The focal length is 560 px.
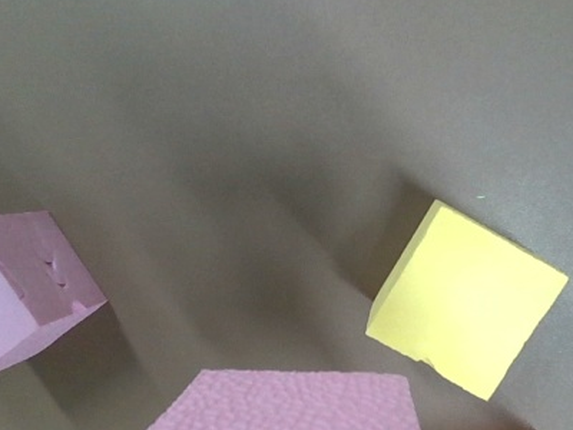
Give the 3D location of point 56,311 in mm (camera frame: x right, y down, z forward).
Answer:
(-111, 47, 277)

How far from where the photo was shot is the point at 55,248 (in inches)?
12.08

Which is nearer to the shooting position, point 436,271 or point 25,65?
point 436,271

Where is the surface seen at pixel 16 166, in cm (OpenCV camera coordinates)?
(-15.1, -2.6, 32.6)

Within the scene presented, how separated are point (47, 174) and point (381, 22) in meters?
0.199

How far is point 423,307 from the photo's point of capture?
0.728 ft

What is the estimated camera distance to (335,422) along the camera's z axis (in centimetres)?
12.5

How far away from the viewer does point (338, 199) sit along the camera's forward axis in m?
0.284

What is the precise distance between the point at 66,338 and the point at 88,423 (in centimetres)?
5.1

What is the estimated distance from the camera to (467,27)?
266 millimetres

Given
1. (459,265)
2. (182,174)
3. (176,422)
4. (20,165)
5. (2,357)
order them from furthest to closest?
(20,165) > (182,174) > (2,357) > (459,265) > (176,422)

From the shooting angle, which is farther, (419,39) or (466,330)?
(419,39)

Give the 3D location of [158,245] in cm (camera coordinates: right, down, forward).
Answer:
(-6.9, 1.7, 30.8)

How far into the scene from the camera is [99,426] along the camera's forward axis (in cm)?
32.2

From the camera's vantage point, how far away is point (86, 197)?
31.7 centimetres

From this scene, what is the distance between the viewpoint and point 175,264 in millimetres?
307

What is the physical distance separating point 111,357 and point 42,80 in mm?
157

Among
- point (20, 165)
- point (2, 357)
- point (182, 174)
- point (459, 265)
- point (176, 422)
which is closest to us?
point (176, 422)

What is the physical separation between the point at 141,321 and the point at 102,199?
7.0cm

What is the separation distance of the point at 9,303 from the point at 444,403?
0.217m

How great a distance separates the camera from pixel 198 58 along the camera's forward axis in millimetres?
298

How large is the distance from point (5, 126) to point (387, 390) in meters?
0.276

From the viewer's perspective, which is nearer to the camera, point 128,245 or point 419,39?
point 419,39
